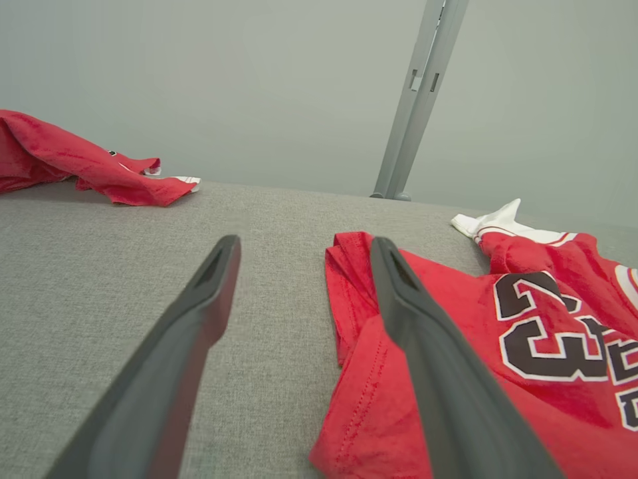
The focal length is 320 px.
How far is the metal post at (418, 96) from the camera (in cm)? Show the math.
Real size ≈ 7.4 cm
Opposite edges: (401, 92), (435, 101)
Size in the image = √((435 - 401)² + (101 - 92)²) = 35 px
Depth = focal length × real size / size in the image = 320 × 7.4 / 35 = 67.7 cm
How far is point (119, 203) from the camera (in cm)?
33.3
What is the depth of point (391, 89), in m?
0.630
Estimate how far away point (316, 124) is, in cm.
66.3
